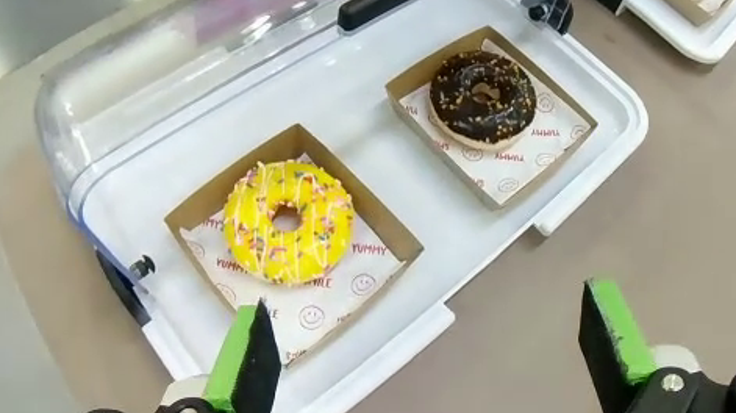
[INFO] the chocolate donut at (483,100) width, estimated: 9cm
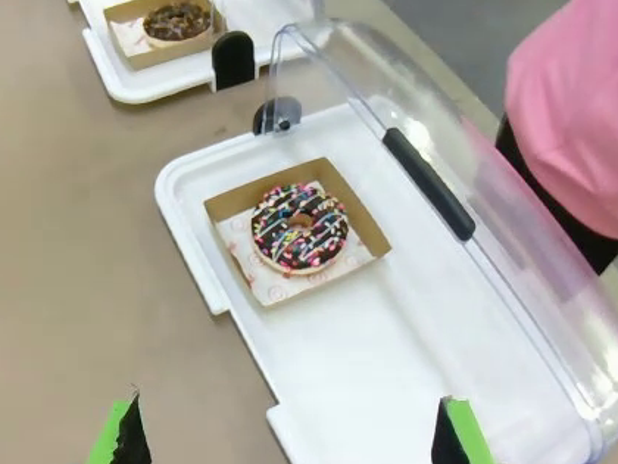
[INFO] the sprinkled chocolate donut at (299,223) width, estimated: 9cm
